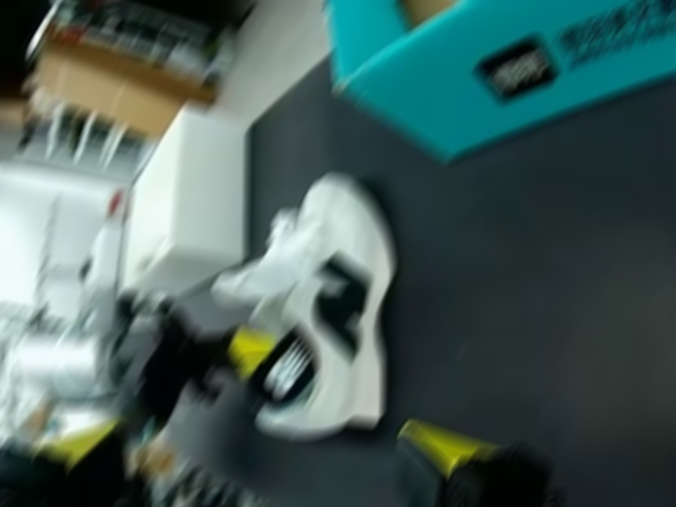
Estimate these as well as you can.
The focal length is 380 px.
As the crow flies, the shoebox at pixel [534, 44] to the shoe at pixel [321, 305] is 30.1 cm.
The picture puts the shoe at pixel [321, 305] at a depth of 36.9 cm.
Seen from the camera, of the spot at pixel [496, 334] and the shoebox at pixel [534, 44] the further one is the spot at pixel [496, 334].
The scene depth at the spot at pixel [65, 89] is 266.1 cm.
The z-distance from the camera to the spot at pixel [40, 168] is 379.1 cm.
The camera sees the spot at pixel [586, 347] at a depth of 24.8 cm.
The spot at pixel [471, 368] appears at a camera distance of 31.9 cm.
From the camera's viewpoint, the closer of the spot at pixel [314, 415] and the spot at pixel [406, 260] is the spot at pixel [314, 415].
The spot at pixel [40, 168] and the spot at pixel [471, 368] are 539.5 cm apart.
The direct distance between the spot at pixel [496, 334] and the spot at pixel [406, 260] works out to 13.0 cm.
